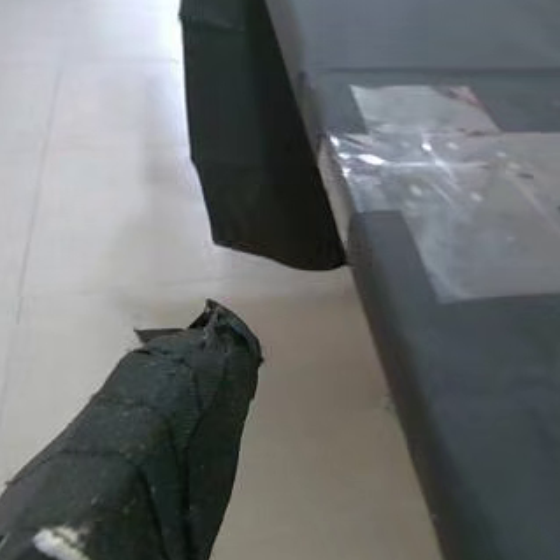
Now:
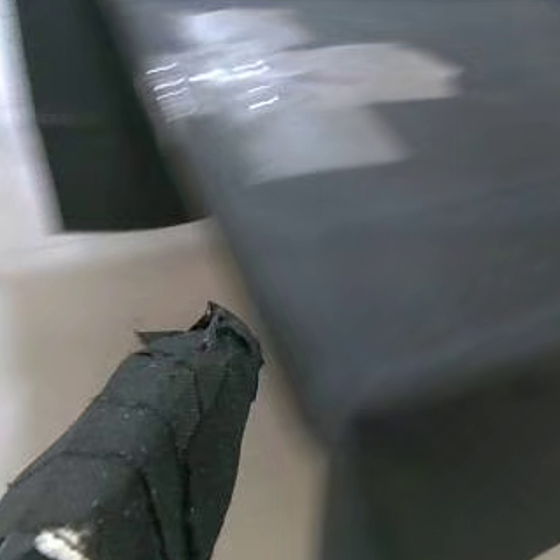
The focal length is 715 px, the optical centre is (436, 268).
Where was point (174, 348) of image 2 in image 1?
on the gripper
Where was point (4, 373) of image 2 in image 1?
hidden
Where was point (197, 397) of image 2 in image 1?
on the gripper
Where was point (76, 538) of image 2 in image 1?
on the gripper
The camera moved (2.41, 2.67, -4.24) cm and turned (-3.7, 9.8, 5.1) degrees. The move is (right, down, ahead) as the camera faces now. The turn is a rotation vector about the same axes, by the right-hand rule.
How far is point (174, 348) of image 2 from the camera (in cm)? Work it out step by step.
In image 1: it moves with the camera, so can't triangulate
Depth by eye ~ 8.8 cm
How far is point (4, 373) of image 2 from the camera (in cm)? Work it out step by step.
In image 1: hidden, so can't triangulate
Depth by eye ~ 92.8 cm
